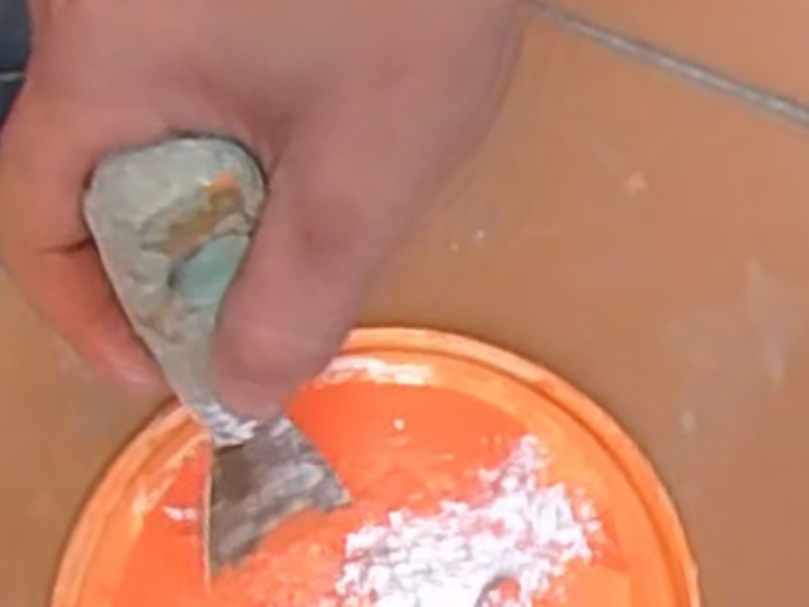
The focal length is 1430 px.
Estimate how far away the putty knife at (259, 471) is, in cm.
29.9
